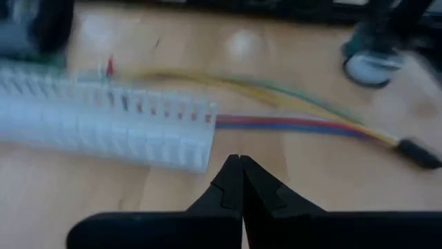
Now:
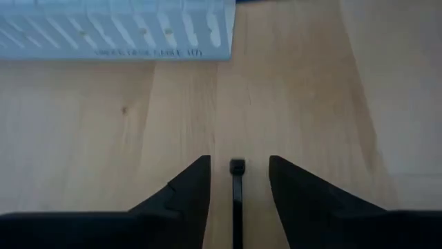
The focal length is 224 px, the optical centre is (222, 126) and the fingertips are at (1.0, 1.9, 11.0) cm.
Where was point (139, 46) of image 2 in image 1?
[141, 157]
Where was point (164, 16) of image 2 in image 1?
[166, 145]
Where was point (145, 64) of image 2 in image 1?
[142, 167]
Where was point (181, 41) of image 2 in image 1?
[173, 159]
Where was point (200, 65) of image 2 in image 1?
[183, 174]
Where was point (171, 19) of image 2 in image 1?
[170, 145]
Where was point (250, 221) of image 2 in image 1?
out of view
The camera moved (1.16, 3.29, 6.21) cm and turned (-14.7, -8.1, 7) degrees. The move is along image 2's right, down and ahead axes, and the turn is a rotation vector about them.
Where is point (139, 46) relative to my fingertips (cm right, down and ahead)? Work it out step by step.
Same point in image 1: (141, 157)
Lens distortion: small
Without the rotation = (141, 157) rotated by (14.7, 8.1, -7) degrees = (176, 107)
Parallax in y = 107 - 46 = 61 px
Pixels from centre = 107 - 126 = -19 px
Depth = (focal length * move down - pixels from centre * move ahead) / parallax = (224 * 3.29 - (-19) * 6.21) / 61 = (736.96 - (-117.99)) / 61 = 854.95 / 61 = 14.0 cm
Right of the camera = (x - centre x) * depth / focal length = (139 - 222) * 14.0 / 224 = -5.2 cm
Down from the camera = (y - centre y) * depth / focal length = (46 - 126) * 14.0 / 224 = -5.0 cm
Offset = (right, down, depth) - fingertips = (-5.2, -5.0, 14.0) - (1.0, 1.9, 11.0) = (-6.2, -6.9, 3.0) cm
Between the fingers? no
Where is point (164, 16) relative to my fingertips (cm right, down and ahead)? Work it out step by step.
Same point in image 1: (166, 145)
Lens distortion: small
Without the rotation = (166, 145) rotated by (14.7, 8.1, -7) degrees = (198, 92)
Parallax in y = 92 - 16 = 76 px
Pixels from centre = 92 - 126 = -34 px
Depth = (focal length * move down - pixels from centre * move ahead) / parallax = (224 * 3.29 - (-34) * 6.21) / 76 = (736.96 - (-211.14)) / 76 = 948.1 / 76 = 12.5 cm
Right of the camera = (x - centre x) * depth / focal length = (164 - 222) * 12.5 / 224 = -3.2 cm
Down from the camera = (y - centre y) * depth / focal length = (16 - 126) * 12.5 / 224 = -6.1 cm
Offset = (right, down, depth) - fingertips = (-3.2, -6.1, 12.5) - (1.0, 1.9, 11.0) = (-4.2, -8.0, 1.5) cm
Between the fingers? no
